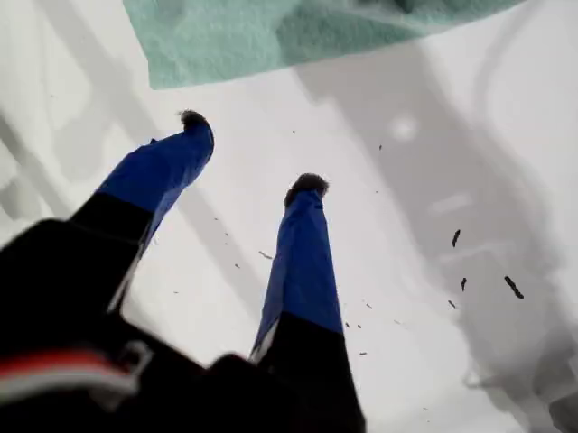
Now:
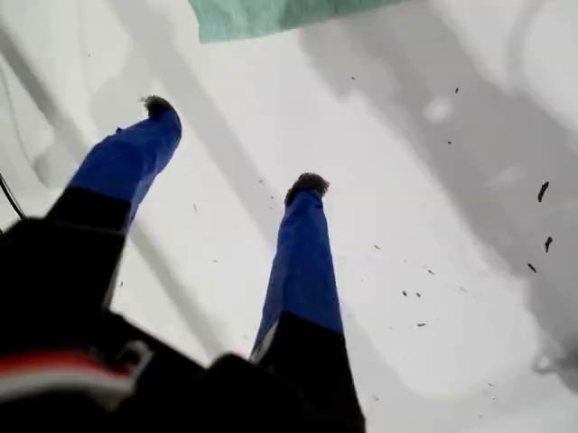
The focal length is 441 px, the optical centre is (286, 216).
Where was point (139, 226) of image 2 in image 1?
hidden
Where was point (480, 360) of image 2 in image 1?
[418, 386]
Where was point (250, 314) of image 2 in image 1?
[210, 342]
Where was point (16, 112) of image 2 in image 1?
out of view
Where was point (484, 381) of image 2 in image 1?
[423, 405]
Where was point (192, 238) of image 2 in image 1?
[153, 270]
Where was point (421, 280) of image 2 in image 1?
[361, 313]
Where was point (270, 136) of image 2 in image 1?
[222, 178]
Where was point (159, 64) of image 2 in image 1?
[117, 109]
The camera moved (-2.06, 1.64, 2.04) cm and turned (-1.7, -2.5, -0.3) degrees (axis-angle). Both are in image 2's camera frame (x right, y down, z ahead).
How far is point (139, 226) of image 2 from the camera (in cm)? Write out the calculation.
In image 1: hidden, so can't triangulate
Depth by eye ≈ 40.4 cm
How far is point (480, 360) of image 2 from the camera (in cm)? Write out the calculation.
In image 1: (418, 386)
Lens distortion: small
Corrected for the turn = (418, 386) rotated by (1.7, 2.5, 0.3) degrees = (437, 374)
Disparity in x = 437 − 480 = -43 px
Pixels from centre = 437 − 286 = 151 px
Depth = (focal length × move right − pixels from centre × move ahead) / disparity = (441 × (-2.06) − 151 × 2.04) / (-43) = (-908.46 − 308.04) / (-43) = -1216.5 / (-43) = 28.3 cm
